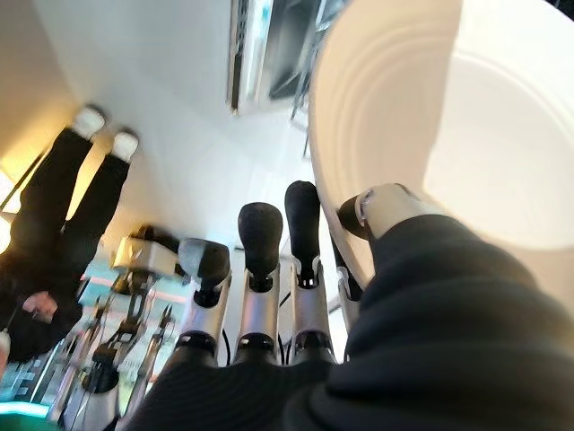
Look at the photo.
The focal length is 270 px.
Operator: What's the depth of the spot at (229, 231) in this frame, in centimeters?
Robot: About 187.3 cm.
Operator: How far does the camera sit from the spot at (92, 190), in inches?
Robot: About 51.3 in from the camera.
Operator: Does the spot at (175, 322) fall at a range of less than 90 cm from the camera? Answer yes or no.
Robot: No.
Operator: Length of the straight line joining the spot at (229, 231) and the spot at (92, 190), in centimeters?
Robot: About 81.1 cm.
